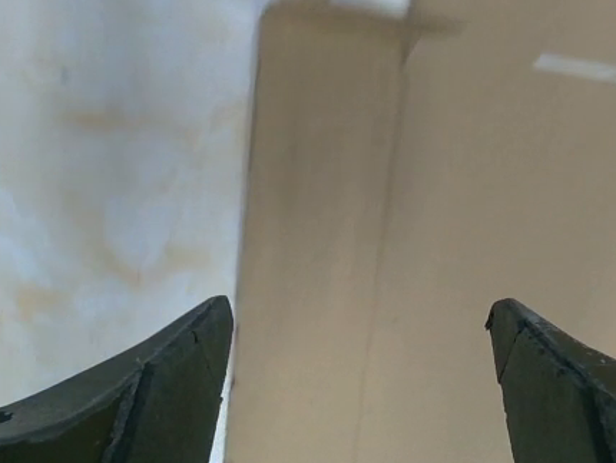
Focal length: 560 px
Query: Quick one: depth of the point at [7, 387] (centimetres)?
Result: ~22.6 centimetres
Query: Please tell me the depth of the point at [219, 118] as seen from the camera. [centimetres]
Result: ~21.9 centimetres
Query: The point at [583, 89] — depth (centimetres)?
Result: ~24.1 centimetres
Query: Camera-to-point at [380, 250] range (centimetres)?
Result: ~24.0 centimetres
